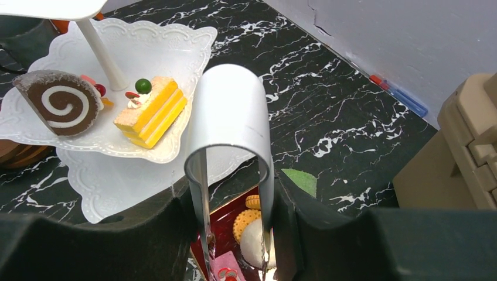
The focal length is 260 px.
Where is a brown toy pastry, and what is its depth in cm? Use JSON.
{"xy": [61, 96], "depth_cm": 21.9}
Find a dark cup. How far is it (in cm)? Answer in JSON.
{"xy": [28, 33], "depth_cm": 41.3}
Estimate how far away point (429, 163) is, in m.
0.277
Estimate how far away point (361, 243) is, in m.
0.037
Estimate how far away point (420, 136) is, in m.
0.413
